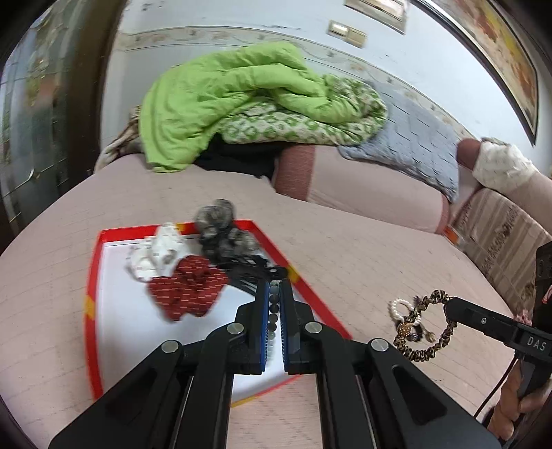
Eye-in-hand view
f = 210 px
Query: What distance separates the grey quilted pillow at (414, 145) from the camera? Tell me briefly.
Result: Depth: 64.5 centimetres.
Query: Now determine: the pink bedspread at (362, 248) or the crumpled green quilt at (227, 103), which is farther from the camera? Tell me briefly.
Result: I think the crumpled green quilt.
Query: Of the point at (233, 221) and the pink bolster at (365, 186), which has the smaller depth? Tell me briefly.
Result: The point at (233, 221) is in front.
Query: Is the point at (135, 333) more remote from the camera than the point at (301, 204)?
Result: No.
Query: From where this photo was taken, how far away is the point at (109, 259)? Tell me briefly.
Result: Approximately 23.3 centimetres.
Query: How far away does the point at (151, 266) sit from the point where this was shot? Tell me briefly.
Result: The point at (151, 266) sits about 22.0 centimetres away.
